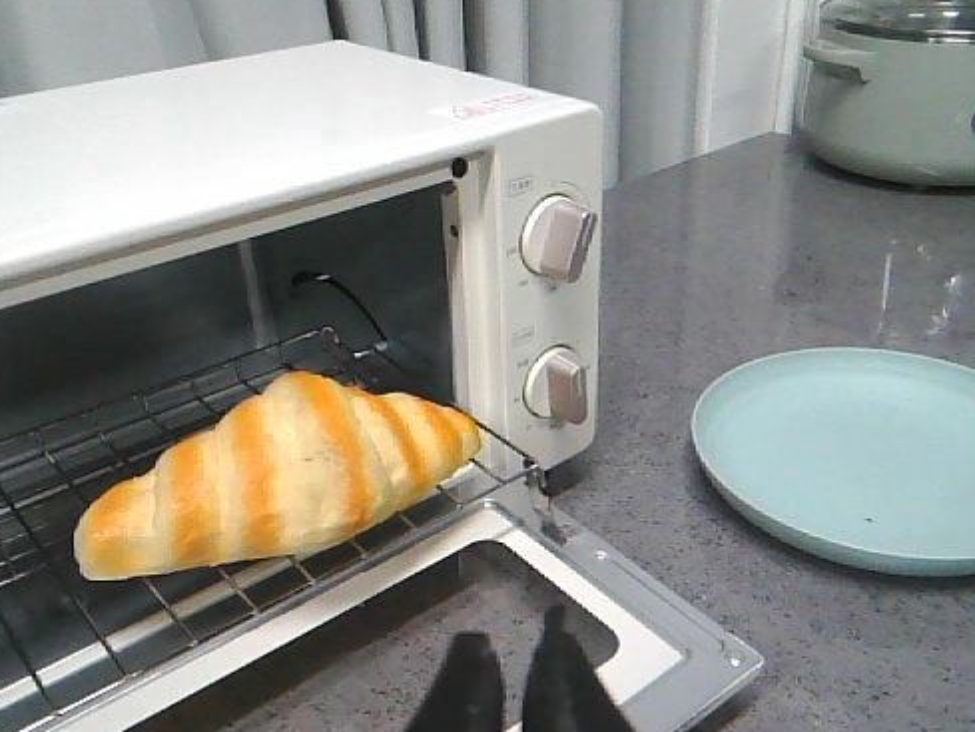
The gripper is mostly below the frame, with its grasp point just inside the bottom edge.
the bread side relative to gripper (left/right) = left
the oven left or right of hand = left
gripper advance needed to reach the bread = 9.1 inches
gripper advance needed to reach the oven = 8.3 inches
